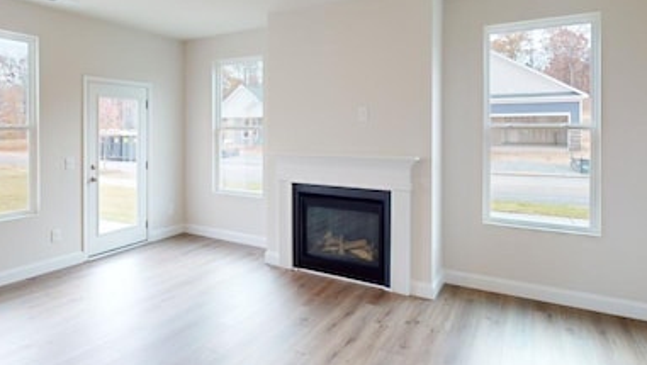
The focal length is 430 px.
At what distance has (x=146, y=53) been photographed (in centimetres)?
542

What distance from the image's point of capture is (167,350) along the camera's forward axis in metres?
2.92

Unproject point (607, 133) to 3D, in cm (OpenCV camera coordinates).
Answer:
(229, -41, 366)

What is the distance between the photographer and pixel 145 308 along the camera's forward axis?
359 cm

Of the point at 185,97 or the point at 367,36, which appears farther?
the point at 185,97

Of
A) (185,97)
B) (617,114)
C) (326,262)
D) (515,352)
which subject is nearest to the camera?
(515,352)

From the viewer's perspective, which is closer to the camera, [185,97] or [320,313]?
[320,313]

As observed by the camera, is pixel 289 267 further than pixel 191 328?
Yes

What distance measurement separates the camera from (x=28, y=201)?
4.28 meters

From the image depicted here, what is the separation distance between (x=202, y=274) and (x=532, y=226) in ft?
10.4

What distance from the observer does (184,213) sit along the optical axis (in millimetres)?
6210

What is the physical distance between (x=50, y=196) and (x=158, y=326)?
223 centimetres

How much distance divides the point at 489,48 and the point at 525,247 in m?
1.83

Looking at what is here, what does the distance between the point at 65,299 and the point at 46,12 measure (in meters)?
2.91

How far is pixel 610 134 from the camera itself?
12.0ft

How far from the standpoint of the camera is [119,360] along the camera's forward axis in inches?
109

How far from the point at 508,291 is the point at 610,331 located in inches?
33.1

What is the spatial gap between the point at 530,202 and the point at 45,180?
15.7 ft

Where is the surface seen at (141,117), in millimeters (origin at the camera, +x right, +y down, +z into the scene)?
(-2374, -843, 5463)

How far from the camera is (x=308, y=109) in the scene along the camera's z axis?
449 cm

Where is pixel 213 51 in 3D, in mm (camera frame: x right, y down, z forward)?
(-1521, -1791, 5760)

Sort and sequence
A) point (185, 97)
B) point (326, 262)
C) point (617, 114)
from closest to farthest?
point (617, 114) < point (326, 262) < point (185, 97)

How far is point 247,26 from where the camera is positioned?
17.1 ft
